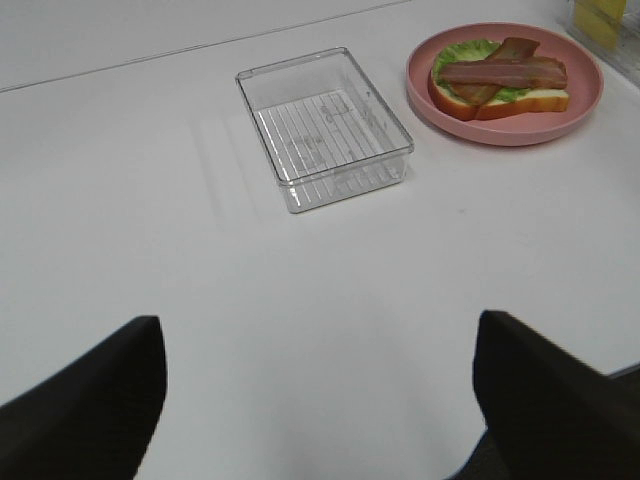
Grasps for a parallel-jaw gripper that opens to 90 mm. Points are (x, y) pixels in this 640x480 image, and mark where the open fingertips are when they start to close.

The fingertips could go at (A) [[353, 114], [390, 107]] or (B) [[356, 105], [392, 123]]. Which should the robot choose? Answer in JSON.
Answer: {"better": "A", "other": "slips"}

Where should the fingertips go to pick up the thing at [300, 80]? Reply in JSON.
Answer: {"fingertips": [[351, 120], [395, 108]]}

